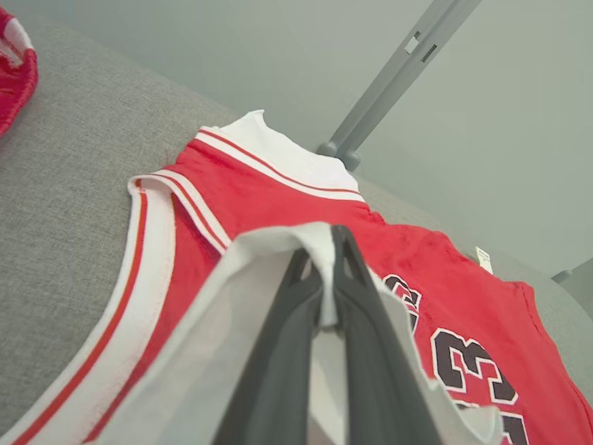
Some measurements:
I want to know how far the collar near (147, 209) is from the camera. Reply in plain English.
The depth is 190mm.
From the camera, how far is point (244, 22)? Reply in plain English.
I'd say 522mm.
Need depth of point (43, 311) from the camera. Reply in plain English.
Somewhere near 137mm.
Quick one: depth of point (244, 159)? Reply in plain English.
It's about 255mm away.
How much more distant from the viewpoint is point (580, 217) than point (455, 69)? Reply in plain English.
About 283mm.
